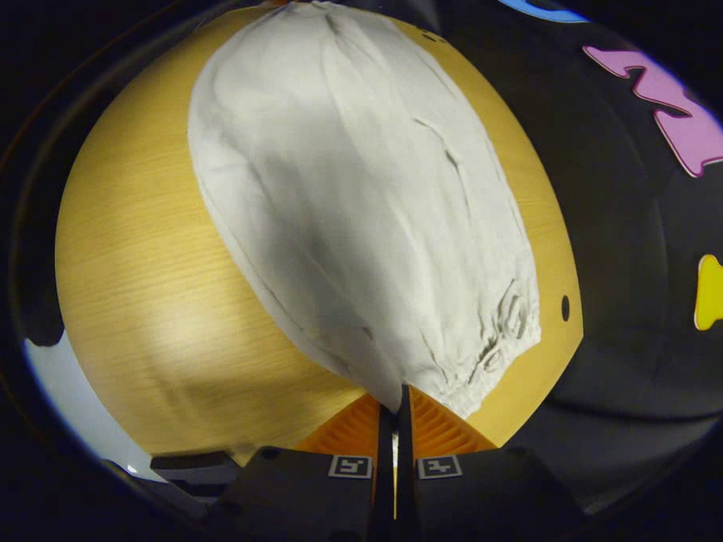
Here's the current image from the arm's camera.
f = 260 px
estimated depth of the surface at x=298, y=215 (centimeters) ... 14.4
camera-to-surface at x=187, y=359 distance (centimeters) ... 10.9
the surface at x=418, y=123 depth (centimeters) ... 20.9
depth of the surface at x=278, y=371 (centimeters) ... 13.2
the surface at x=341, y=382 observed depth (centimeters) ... 14.8
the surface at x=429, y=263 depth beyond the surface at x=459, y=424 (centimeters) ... 10.1
